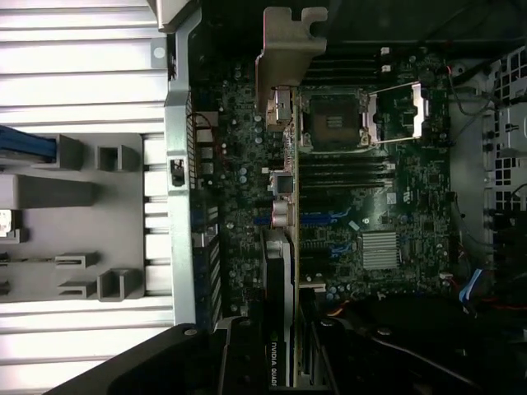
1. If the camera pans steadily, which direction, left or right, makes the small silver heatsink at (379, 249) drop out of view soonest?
left
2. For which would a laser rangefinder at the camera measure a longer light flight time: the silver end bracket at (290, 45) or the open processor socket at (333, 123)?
the open processor socket
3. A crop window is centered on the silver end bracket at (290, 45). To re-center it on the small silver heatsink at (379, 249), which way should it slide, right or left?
right
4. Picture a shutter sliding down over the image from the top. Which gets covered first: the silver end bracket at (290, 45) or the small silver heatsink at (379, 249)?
the silver end bracket
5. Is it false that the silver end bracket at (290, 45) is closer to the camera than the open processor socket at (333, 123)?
no
